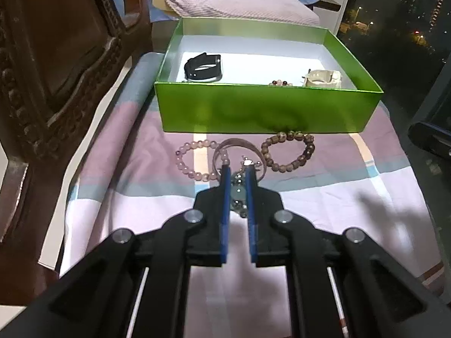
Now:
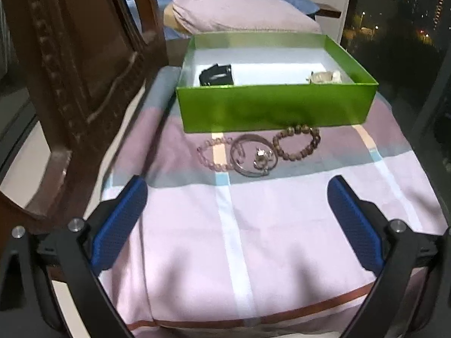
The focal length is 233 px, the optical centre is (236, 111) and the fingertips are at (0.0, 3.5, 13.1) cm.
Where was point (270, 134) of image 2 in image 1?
[259, 139]
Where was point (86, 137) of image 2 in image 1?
[45, 145]
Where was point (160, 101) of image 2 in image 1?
[138, 94]
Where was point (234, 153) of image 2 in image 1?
[218, 160]
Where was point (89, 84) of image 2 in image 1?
[51, 79]
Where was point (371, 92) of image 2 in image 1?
[374, 101]
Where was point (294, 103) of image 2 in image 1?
[287, 106]
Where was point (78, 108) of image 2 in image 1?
[35, 110]
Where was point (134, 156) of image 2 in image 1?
[104, 162]
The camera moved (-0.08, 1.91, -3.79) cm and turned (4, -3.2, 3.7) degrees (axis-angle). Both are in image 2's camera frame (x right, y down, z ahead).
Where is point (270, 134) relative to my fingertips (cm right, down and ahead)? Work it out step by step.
Same point in image 1: (259, 139)
Lens distortion: small
With the camera's turn undone = (259, 139) rotated by (-4, 3.2, -3.7) degrees = (275, 154)
Parallax in y = 154 - 134 = 20 px
Pixels from centre = 154 - 111 = 43 px
Depth = (focal length * move down - pixels from centre * move ahead) / parallax = (233 * 1.91 - 43 * (-3.79)) / 20 = (445.03 - (-162.97)) / 20 = 608 / 20 = 30.4 cm
Right of the camera ≈ 4.6 cm
Down from the camera ≈ 3.0 cm
From the fingertips = (right, down, depth) - fingertips = (4.6, 3.0, 30.4) - (0.0, 3.5, 13.1) = (4.6, -0.5, 17.3) cm
Would the fingertips close on that exact spot? no
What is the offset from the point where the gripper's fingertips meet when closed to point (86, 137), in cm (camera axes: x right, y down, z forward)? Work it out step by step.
Same point in image 1: (45, 145)
Lens distortion: too large to triangulate
Depth ≈ 16.9 cm
Right of the camera ≈ -12.9 cm
Down from the camera ≈ 2.3 cm
From the fingertips = (right, down, depth) - fingertips = (-12.9, 2.3, 16.9) - (0.0, 3.5, 13.1) = (-12.9, -1.2, 3.8) cm
Would the fingertips close on that exact spot? no
